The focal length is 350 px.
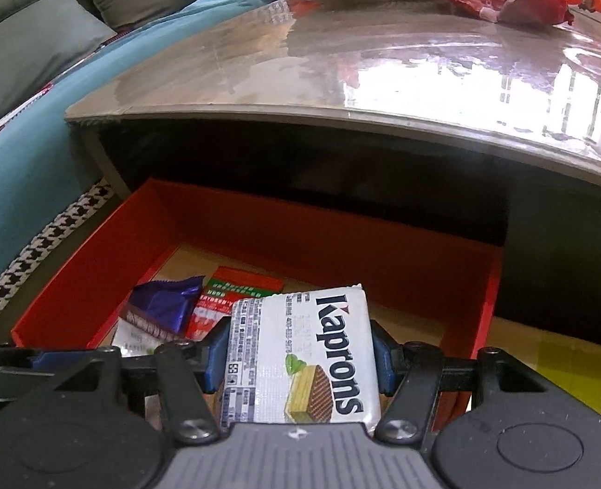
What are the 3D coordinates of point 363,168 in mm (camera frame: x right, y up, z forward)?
(31, 37, 166)

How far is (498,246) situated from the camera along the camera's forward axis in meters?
0.155

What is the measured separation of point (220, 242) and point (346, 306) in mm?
188

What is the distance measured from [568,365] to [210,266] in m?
0.283

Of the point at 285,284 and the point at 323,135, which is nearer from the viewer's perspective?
the point at 323,135

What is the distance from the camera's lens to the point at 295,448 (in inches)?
2.08

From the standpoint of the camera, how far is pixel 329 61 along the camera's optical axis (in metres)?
0.184

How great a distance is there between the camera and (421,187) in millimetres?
156

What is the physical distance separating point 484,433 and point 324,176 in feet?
0.507

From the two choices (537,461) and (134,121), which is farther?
(134,121)

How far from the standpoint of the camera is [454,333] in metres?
0.194

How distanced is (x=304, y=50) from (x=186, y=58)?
0.133m

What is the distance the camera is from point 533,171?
0.110 meters

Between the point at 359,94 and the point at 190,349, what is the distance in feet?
0.408

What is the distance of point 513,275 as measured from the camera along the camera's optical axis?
165mm

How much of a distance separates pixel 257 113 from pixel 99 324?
23.5cm

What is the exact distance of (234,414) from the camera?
0.336 feet

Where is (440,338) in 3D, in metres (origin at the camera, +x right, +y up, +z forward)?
(0.088, -0.059, 0.199)

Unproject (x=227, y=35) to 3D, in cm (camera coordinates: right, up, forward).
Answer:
(-7.7, 22.3, 31.6)

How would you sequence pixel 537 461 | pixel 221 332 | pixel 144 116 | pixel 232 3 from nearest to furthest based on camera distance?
pixel 537 461 < pixel 221 332 < pixel 144 116 < pixel 232 3

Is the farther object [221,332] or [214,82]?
[214,82]

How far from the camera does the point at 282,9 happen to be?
394mm

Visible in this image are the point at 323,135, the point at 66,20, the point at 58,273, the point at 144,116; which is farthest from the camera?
the point at 66,20
